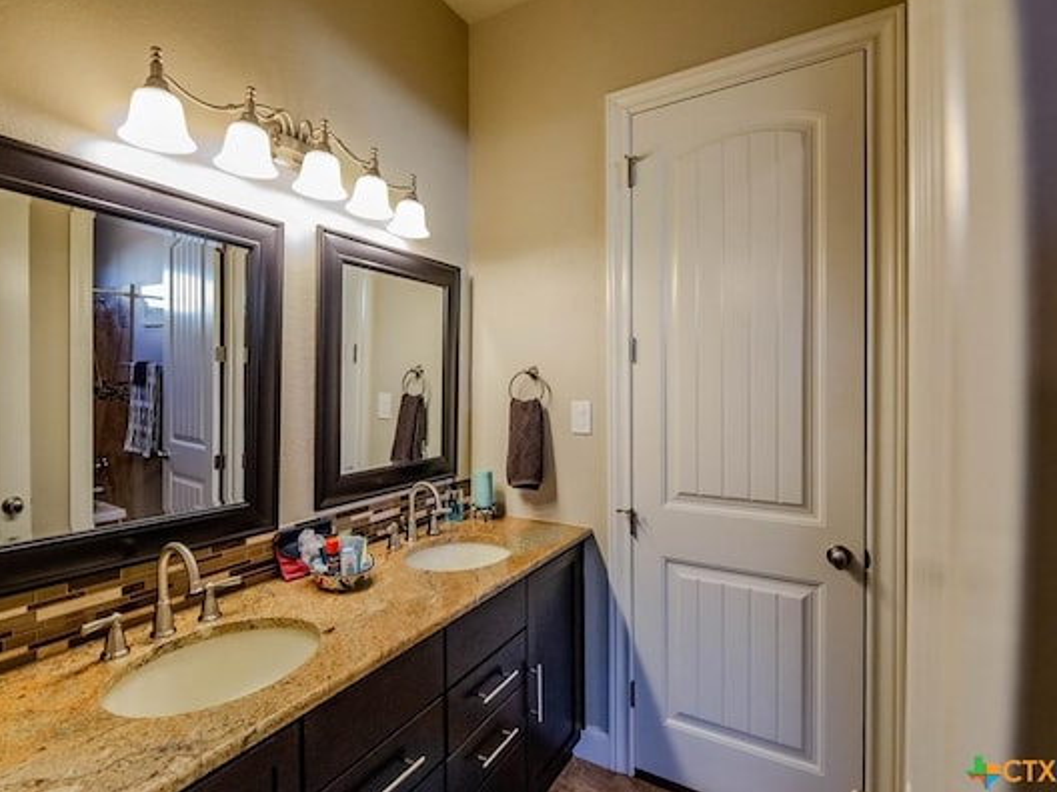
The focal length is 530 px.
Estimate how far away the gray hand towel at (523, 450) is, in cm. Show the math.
Edge pixels: (527, 398), (524, 490)
Physical size ≈ 33.7 cm
Size in pixels = √((527 − 524)² + (490 − 398)²) = 92 px
Distance from the camera = focal length × physical size ÷ size in pixels = 530 × 33.7 ÷ 92 = 194.1 cm
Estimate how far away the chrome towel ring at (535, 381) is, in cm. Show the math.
Edge pixels: (508, 388), (551, 388)
Physical size ≈ 16.6 cm
Size in pixels = 551 − 508 = 43 px
Distance from the camera = focal length × physical size ÷ size in pixels = 530 × 16.6 ÷ 43 = 204.6 cm
